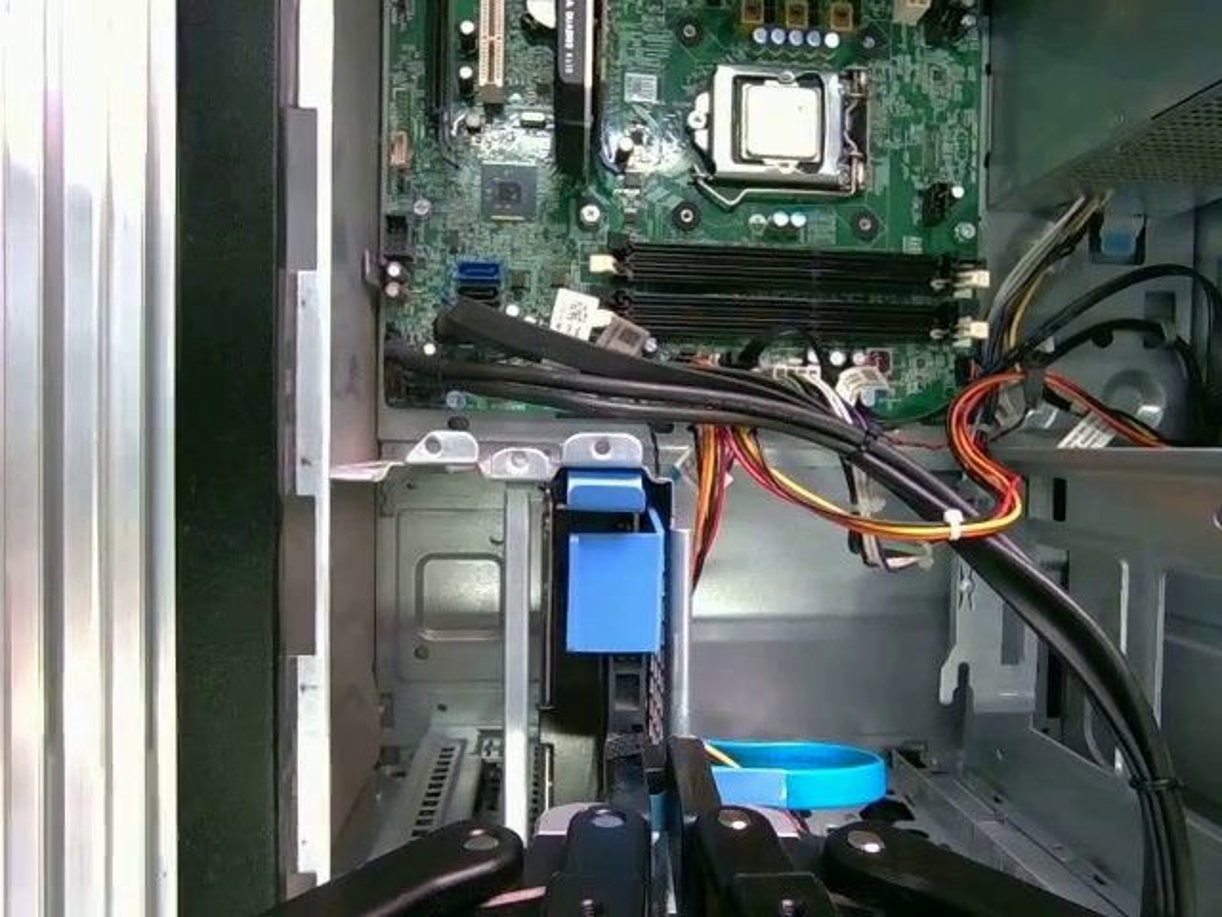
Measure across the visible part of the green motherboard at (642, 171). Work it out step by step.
Physical span ~ 24.4 cm
Endpoints: (384, 171), (978, 171)
Span in the image = 978 - 384 = 594 px
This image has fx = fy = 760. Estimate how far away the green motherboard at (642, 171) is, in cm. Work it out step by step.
Depth = focal length * physical span / span in the image = 760 * 24.4 / 594 = 31.2 cm
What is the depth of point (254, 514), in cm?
14.1
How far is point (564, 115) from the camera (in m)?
0.235
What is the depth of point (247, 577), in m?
0.141
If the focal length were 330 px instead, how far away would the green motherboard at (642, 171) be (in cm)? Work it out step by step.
Depth = focal length * physical span / span in the image = 330 * 24.4 / 594 = 13.6 cm
